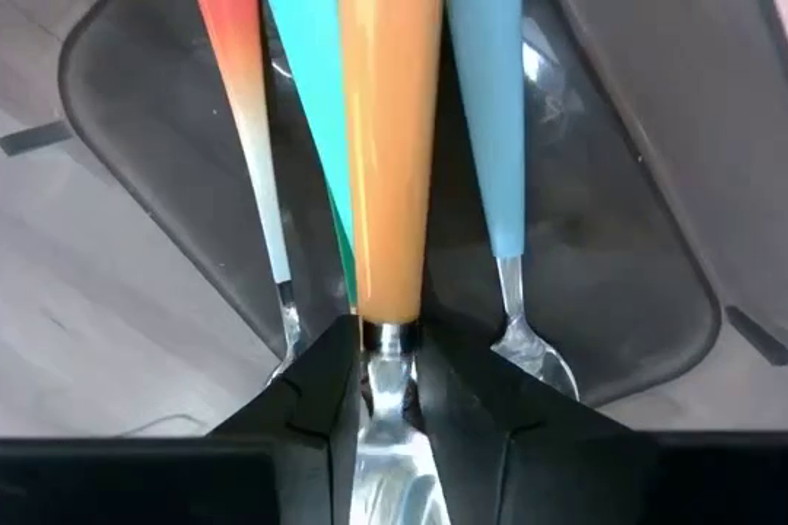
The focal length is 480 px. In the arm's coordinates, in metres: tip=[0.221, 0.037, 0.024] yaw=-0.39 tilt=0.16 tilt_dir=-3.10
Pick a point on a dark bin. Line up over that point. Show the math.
Dark bin: pixel (617, 336)
Where the gripper would land: (404, 271)
Gap right in the image ≈ 0.063 m
Gap up in the image ≈ -0.016 m
Image right, in the arm's axes = (cos(yaw), sin(yaw)) = (cos(-0.39), sin(-0.39)) = (0.925, -0.380)
Image up, in the arm's axes = (-sin(yaw), cos(yaw)) = (0.380, 0.925)
Move = gap right × image right + gap up × image up = 0.063 × (0.925, -0.380) + (-0.016) × (0.380, 0.925) = (0.052, -0.039) m
New position = tip + move = (0.221, 0.037) + (0.052, -0.039) = (0.273, -0.002) m
Distance to move = √(0.052² + (-0.039)²) = 0.065 m
Lined up to begin with (within 0.02 m)? 0.065 ≥ 0.02, so no
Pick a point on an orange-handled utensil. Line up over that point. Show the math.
Orange-handled utensil: pixel (388, 146)
Where the gripper would land: (404, 271)
Gap right in the image ≈ -0.002 m
Gap up in the image ≈ 0.048 m
Image right, in the arm's axes = (cos(yaw), sin(yaw)) = (cos(-0.39), sin(-0.39)) = (0.925, -0.380)
Image up, in the arm's axes = (-sin(yaw), cos(yaw)) = (0.380, 0.925)
Move = gap right × image right + gap up × image up = -0.002 × (0.925, -0.380) + 0.048 × (0.380, 0.925) = (0.016, 0.045) m
New position = tip + move = (0.221, 0.037) + (0.016, 0.045) = (0.237, 0.082) m
Distance to move = √(0.016² + 0.045²) = 0.048 m
Lined up to begin with (within 0.02 m)? 0.048 ≥ 0.02, so no
